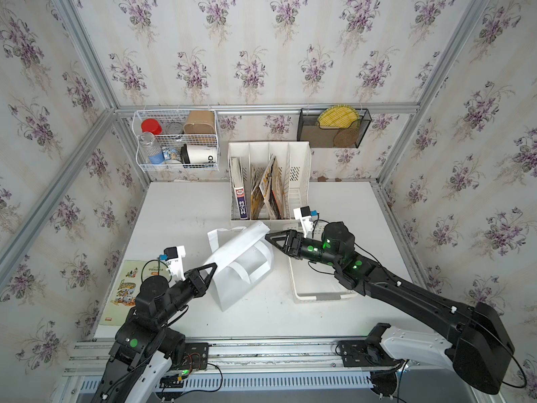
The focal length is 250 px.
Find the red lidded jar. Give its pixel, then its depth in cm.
(152, 125), 93.0 cm
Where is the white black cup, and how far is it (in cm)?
(191, 154), 95.1 cm
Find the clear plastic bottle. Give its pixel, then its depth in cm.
(151, 150), 92.9 cm
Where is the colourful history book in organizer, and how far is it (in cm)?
(277, 202), 96.3 cm
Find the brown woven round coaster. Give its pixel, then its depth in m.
(343, 138), 0.988 m
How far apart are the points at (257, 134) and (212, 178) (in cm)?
33.3
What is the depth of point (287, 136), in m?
1.085
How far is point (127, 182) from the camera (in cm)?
109.2
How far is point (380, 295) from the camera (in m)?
0.536
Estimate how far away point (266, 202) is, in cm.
90.4
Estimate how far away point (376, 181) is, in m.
1.255
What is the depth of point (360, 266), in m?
0.582
